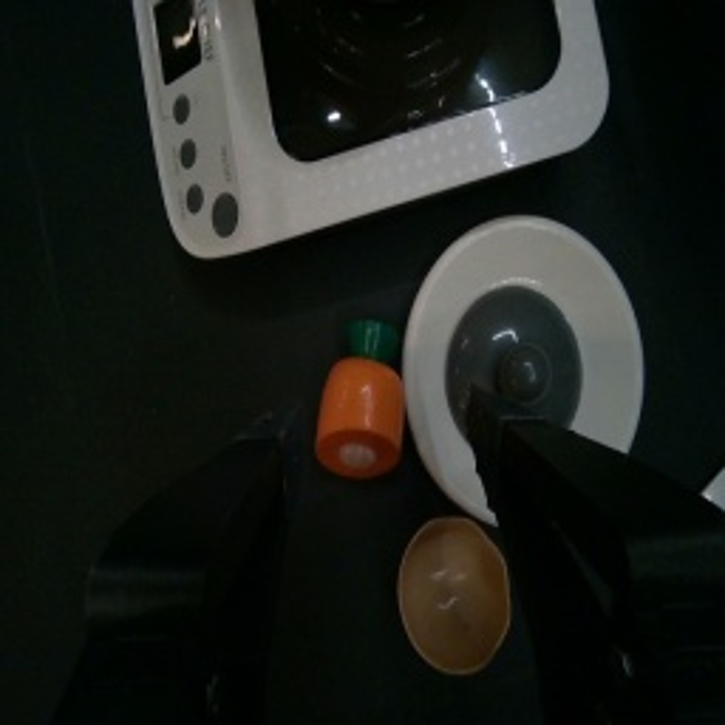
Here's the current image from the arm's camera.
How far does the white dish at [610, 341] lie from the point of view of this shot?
19.2 cm
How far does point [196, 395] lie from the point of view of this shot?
20.6 cm
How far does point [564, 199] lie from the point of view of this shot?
20.6 cm
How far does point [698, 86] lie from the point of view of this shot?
20.8 cm
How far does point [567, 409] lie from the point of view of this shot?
19.1 cm
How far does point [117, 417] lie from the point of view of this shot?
20.7 cm
